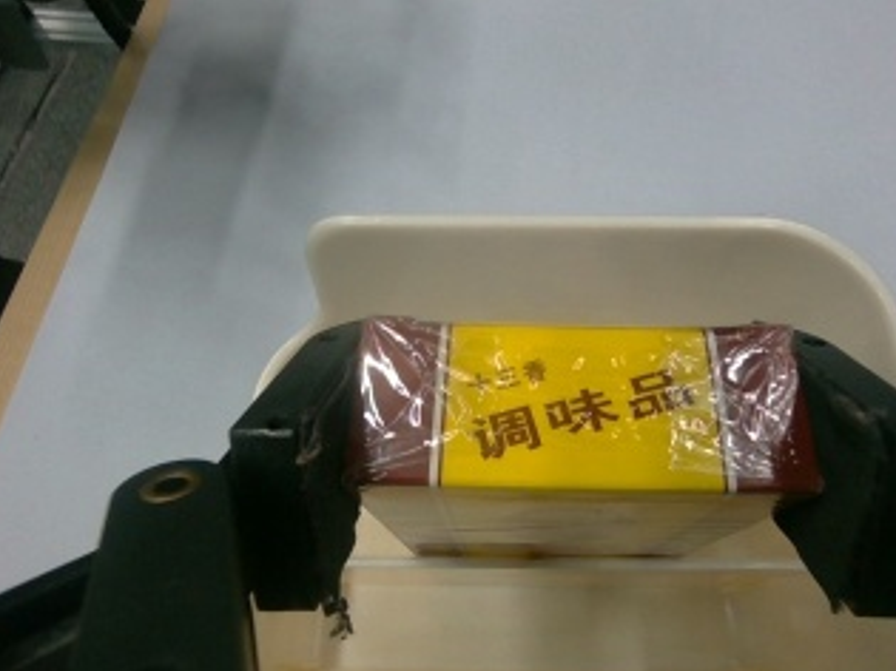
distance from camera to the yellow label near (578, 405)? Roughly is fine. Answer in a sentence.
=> The distance between the lens and the yellow label near (578, 405) is 0.07 meters.
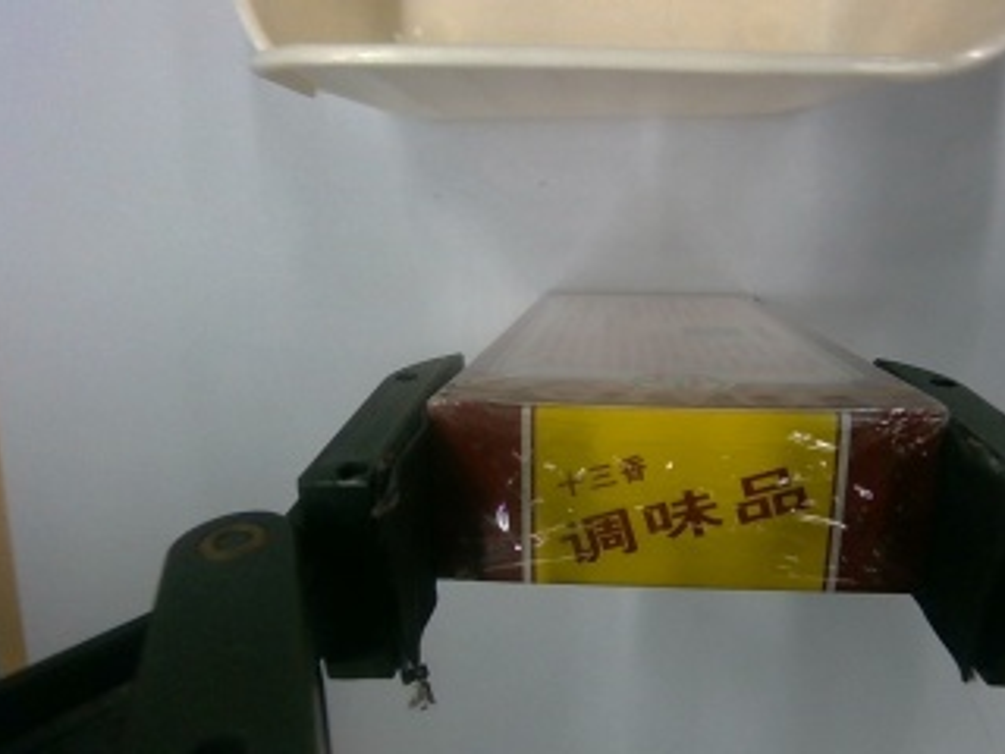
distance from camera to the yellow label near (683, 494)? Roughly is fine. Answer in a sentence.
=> The distance between the lens and the yellow label near (683, 494) is 0.07 meters.
